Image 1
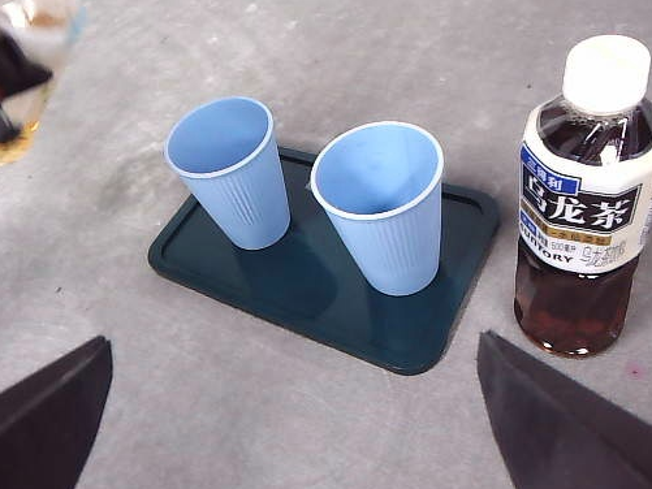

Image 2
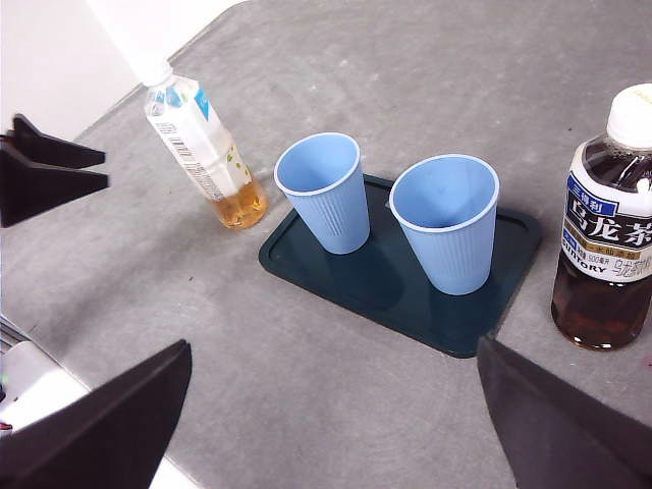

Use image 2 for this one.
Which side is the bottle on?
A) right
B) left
A
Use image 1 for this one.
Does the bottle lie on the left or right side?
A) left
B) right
B
